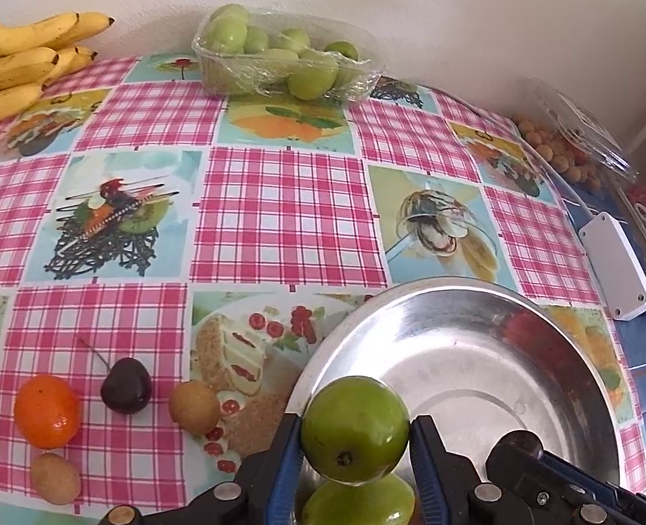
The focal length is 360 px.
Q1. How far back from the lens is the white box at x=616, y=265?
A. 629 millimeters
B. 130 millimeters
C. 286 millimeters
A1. C

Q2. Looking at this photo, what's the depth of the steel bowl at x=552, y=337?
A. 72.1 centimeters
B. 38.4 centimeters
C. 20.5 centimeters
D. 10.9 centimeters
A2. C

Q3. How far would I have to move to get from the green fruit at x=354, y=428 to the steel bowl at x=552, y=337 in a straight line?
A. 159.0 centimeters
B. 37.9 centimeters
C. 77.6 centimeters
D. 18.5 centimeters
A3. D

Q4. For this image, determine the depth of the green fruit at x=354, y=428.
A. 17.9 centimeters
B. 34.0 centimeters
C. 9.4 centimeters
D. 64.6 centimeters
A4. C

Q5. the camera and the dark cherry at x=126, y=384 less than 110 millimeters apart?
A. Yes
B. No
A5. B

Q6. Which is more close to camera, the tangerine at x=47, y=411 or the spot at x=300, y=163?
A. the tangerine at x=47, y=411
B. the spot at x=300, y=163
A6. A

